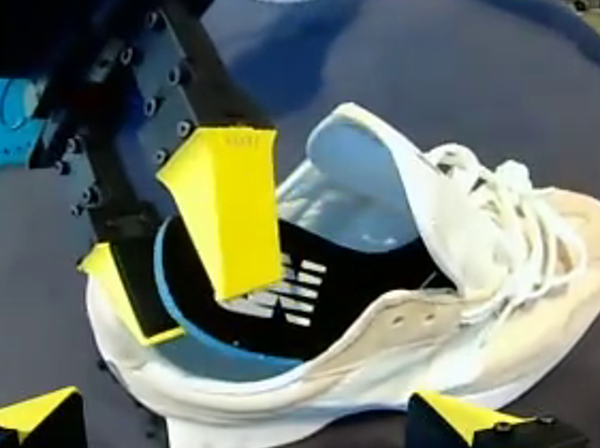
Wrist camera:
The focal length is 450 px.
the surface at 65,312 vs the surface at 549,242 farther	the surface at 65,312
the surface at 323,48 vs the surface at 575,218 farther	the surface at 323,48
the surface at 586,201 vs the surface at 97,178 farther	the surface at 586,201
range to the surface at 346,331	6.4 inches
